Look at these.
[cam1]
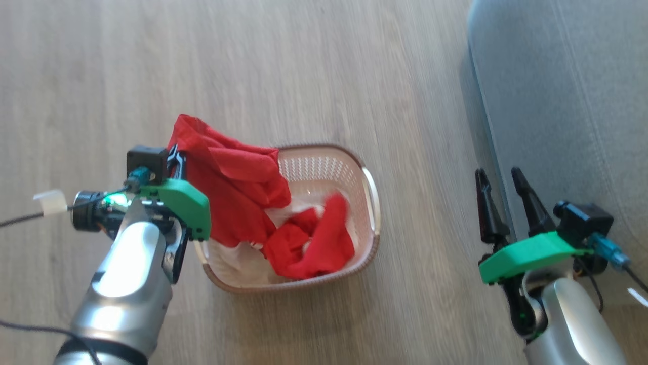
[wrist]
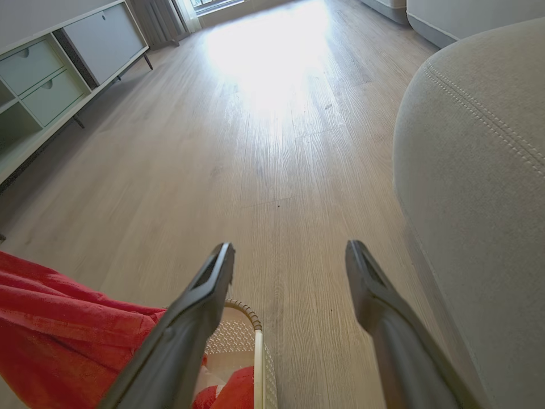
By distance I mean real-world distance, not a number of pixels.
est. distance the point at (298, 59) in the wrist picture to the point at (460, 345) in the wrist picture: 155 cm.
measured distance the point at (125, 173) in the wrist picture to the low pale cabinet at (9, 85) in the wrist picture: 63 cm.
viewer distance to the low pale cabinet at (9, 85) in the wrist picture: 119 cm.
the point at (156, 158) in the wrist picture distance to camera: 119 cm.
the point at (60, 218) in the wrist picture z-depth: 107 cm.
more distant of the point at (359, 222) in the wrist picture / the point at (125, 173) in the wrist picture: The point at (125, 173) in the wrist picture.
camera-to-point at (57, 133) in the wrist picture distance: 186 cm.
